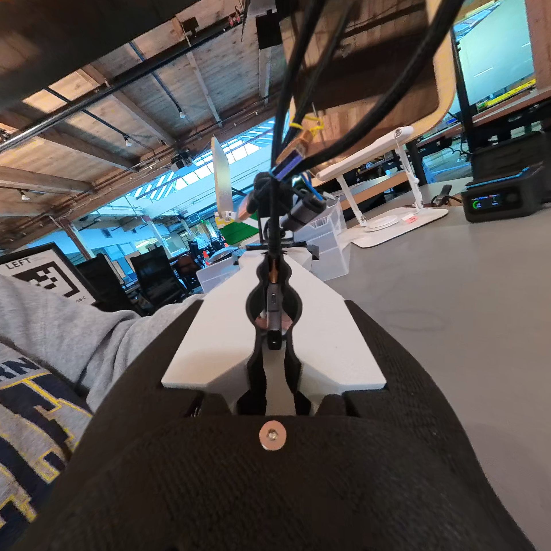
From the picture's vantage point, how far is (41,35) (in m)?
1.64

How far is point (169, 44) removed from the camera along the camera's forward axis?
303.6 centimetres

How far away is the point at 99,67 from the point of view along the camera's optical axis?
9.482ft

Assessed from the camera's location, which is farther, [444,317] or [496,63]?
[496,63]

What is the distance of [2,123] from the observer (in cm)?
285.7

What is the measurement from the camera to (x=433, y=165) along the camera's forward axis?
12.011 feet

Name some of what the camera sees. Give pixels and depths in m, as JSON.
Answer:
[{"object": "hub", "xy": [273, 316], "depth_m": 0.118}]

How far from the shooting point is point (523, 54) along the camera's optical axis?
2799mm

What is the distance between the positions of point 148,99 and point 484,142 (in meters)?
4.78

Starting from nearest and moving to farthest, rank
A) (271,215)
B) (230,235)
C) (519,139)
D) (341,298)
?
(341,298) → (271,215) → (519,139) → (230,235)

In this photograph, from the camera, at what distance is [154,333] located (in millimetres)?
328

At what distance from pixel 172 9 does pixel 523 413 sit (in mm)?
2678

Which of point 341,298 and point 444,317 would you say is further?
point 444,317

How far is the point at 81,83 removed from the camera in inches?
117.89

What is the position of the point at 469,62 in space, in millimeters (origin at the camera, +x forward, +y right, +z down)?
(3316, 2781, -3052)

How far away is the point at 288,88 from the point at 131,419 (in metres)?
0.13

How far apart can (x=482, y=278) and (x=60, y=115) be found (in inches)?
178.27

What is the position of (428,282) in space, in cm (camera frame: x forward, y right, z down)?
(25.7, 17.0, 0.8)
